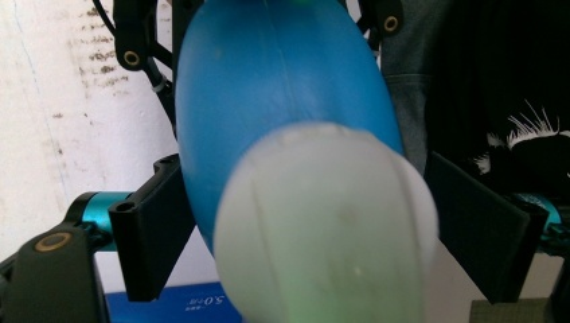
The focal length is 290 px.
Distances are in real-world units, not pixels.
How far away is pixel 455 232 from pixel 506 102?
0.29m

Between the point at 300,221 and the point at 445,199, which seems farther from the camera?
the point at 445,199

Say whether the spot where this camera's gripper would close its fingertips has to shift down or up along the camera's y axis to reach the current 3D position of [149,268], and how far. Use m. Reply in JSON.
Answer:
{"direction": "down", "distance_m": 0.020}

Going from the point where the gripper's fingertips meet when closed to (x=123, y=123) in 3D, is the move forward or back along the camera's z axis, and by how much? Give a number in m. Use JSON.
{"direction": "forward", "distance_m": 0.144}

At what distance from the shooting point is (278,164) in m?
0.06

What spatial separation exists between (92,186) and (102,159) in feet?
0.09

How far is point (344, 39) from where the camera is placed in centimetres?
7.5

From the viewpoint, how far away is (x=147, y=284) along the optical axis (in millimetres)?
74

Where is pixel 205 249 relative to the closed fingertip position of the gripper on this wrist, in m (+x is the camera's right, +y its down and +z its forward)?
(-0.090, 0.081, 0.178)

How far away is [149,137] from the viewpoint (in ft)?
0.86

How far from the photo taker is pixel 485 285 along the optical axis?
76 millimetres

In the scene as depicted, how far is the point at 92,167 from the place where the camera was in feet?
0.87

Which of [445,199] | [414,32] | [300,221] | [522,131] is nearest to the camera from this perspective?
[300,221]

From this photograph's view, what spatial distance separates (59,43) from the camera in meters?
0.24

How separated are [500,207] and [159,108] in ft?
0.83

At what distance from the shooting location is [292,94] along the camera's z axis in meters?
0.07

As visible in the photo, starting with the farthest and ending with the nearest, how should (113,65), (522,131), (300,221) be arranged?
1. (522,131)
2. (113,65)
3. (300,221)

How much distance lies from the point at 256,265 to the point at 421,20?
1.299 feet

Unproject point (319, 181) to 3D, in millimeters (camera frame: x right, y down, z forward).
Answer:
(7, 4, 59)

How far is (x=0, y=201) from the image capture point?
0.874ft

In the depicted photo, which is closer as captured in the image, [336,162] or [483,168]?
[336,162]

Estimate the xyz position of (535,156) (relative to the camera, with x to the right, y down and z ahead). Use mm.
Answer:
(249, -5, 288)

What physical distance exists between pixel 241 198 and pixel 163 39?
23.2cm

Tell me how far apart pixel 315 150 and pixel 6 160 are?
32.2cm

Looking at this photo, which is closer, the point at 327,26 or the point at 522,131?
the point at 327,26

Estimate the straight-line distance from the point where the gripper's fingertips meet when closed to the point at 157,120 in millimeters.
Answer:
196

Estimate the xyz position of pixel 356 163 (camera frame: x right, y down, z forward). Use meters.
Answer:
(0.015, 0.000, 0.061)
